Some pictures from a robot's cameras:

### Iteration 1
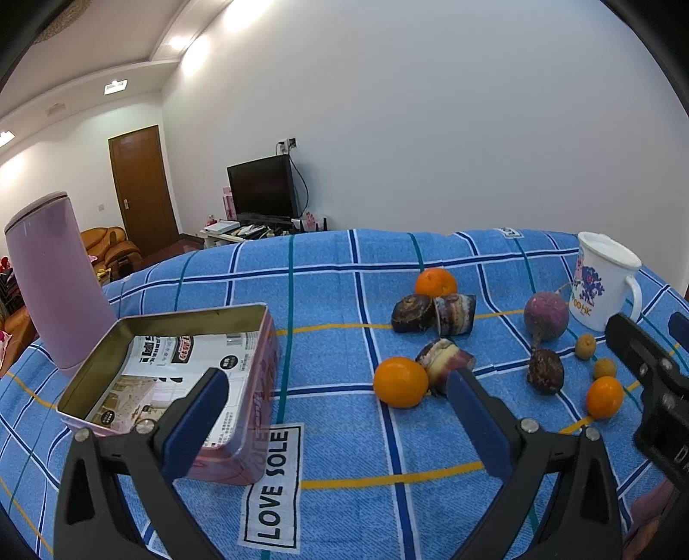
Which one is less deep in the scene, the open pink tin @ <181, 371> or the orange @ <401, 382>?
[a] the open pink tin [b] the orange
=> b

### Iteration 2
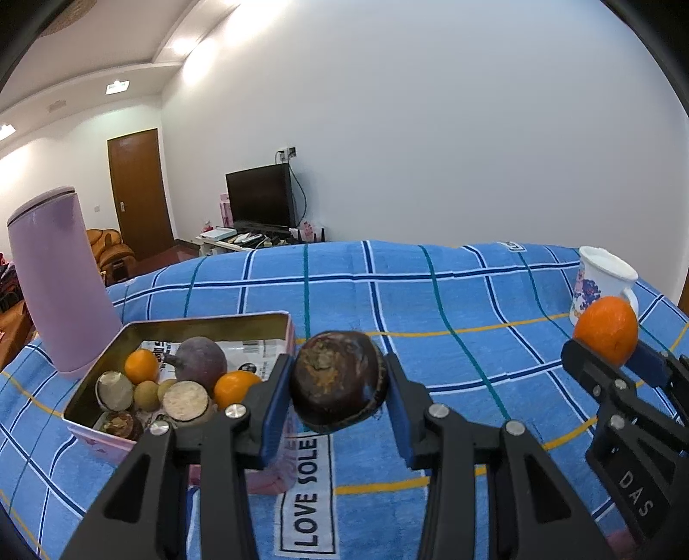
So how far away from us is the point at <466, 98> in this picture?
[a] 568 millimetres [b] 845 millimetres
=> b
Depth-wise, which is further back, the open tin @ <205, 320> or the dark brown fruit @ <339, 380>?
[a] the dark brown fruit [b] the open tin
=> b
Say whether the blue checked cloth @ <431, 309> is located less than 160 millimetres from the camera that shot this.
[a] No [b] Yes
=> a

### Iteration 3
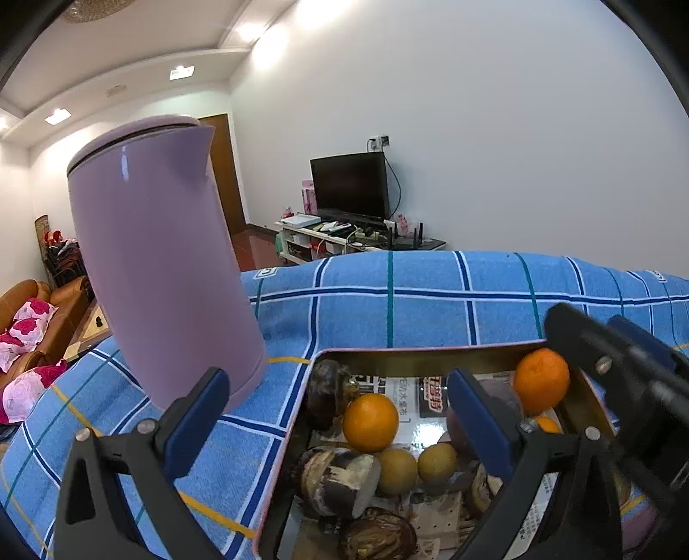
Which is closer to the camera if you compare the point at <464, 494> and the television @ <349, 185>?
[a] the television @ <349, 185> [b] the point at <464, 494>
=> b
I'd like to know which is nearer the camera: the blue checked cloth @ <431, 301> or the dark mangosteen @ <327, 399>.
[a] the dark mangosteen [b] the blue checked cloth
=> a
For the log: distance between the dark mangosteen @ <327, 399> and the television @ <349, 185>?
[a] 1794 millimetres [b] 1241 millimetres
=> a
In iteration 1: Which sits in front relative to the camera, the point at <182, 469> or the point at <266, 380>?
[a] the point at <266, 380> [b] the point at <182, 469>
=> b
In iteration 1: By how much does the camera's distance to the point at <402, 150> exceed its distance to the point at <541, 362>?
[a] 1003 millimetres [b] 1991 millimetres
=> a
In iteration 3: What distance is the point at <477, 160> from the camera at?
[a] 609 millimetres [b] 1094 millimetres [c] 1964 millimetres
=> b
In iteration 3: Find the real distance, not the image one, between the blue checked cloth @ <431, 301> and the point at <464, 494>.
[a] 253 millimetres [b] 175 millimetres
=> b
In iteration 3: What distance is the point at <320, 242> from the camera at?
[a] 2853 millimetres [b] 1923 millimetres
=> b
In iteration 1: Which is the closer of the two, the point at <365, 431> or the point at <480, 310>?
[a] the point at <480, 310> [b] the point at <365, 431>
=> b
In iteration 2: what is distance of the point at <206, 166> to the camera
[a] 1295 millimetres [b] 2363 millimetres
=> b
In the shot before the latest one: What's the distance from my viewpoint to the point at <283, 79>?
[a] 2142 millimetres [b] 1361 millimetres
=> b
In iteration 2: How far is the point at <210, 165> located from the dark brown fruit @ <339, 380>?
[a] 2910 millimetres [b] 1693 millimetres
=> a
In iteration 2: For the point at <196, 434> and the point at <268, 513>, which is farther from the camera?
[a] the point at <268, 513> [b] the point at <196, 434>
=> a
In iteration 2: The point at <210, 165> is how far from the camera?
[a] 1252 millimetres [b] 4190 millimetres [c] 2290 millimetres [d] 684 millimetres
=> c
